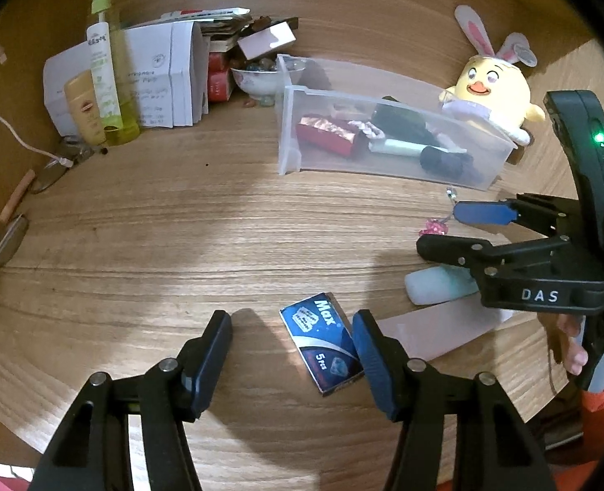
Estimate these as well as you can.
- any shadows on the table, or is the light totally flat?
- There are soft shadows on the table, including around the gripper fingers.
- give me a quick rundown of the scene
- A wooden tabletop seen past dark gripper fingers, with a small blue box lying between them. Further back there's a clear plastic bin of small items, a plush with bunny ears, some bottles and a stack of papers. Another black gripper marked DAS reaches in from the right.
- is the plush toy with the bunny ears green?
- No, it's yellow.
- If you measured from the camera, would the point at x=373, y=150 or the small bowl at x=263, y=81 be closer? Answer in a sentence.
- Between the point at x=373, y=150 and the small bowl at x=263, y=81, the lens is nearest to the point at x=373, y=150.
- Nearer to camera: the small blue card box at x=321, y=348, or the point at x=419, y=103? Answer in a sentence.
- Between the small blue card box at x=321, y=348 and the point at x=419, y=103, the lens is nearest to the small blue card box at x=321, y=348.
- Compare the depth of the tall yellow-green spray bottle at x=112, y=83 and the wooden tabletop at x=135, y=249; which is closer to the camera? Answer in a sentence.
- Comparing how far the tall yellow-green spray bottle at x=112, y=83 and the wooden tabletop at x=135, y=249 are from the camera, the nearer is the wooden tabletop.
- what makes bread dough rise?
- Yeast giving off carbon dioxide.
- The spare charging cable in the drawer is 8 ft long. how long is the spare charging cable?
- The spare charging cable is 8 ft long.
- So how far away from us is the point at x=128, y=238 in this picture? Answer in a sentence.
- Along the camera's viewing axis, the point at x=128, y=238 is 15.1 centimetres out.
